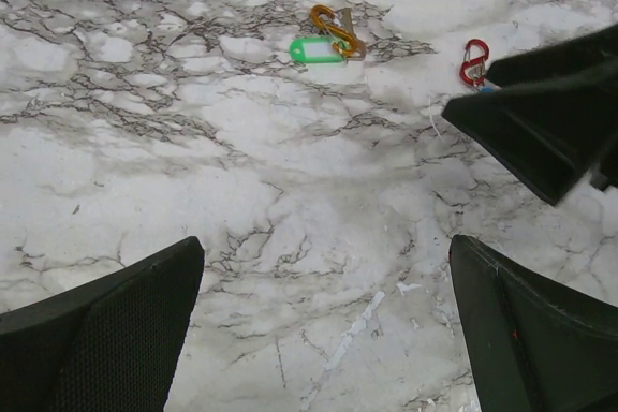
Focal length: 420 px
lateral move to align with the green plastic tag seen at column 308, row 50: Left 2 centimeters
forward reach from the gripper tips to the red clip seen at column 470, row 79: 23 centimeters
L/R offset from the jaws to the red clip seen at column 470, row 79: Right 12 centimeters
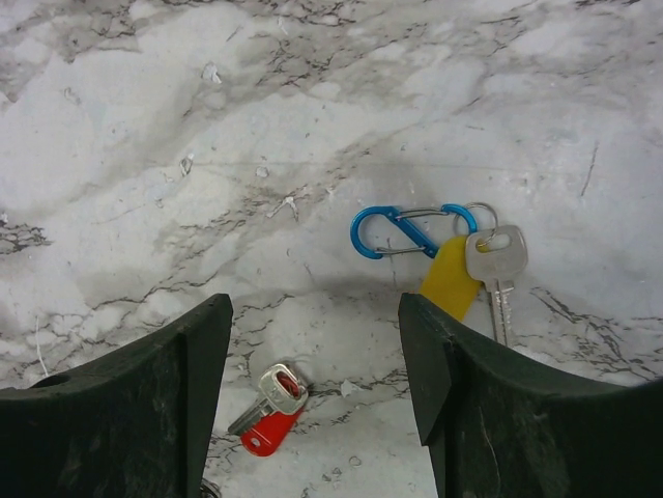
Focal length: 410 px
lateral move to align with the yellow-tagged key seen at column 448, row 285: Right 5 centimeters
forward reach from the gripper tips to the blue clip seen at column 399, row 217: 4 centimeters
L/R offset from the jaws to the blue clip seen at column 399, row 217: Right 4 centimeters
